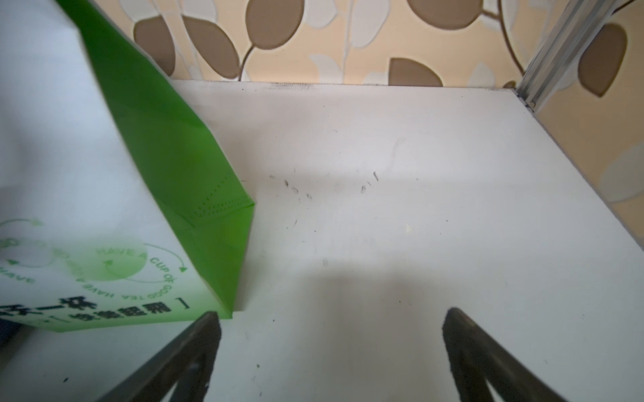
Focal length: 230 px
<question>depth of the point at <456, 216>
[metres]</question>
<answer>0.228</answer>
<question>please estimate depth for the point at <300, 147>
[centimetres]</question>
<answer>30.0</answer>
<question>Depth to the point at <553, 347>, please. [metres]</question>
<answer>0.158</answer>
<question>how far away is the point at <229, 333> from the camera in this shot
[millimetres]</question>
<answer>166</answer>
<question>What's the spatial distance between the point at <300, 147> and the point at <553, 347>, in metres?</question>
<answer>0.289</answer>
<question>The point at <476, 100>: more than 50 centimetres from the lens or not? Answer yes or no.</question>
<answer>no</answer>
